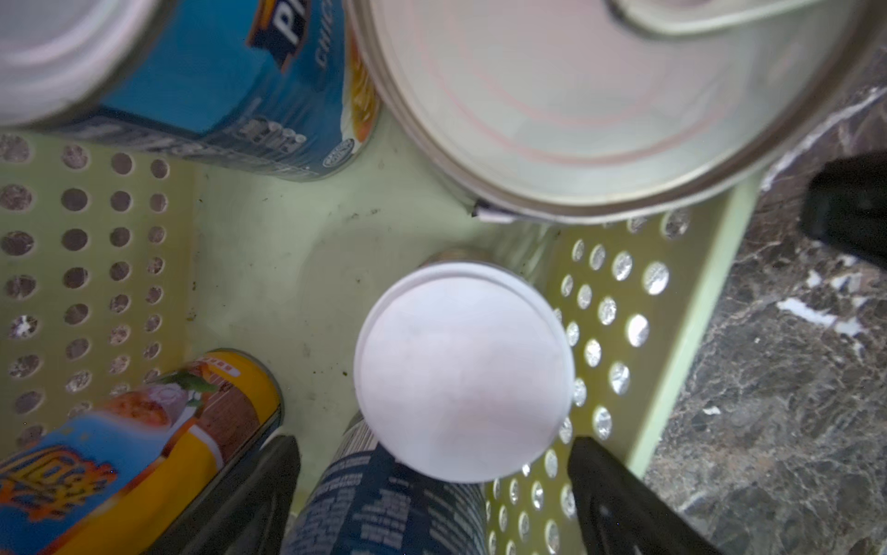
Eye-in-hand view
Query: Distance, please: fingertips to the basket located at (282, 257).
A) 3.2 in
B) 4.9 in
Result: B) 4.9 in
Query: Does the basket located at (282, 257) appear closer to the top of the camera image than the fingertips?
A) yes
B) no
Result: A) yes
